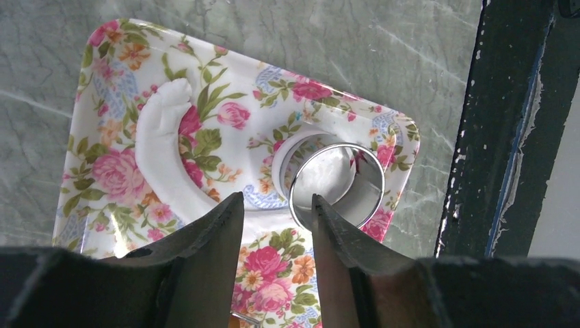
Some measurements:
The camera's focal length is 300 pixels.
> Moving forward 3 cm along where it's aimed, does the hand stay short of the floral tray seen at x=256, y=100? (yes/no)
Yes.
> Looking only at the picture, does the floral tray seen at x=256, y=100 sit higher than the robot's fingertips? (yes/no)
Yes.
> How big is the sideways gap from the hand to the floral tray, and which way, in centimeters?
1.5 cm to the left.
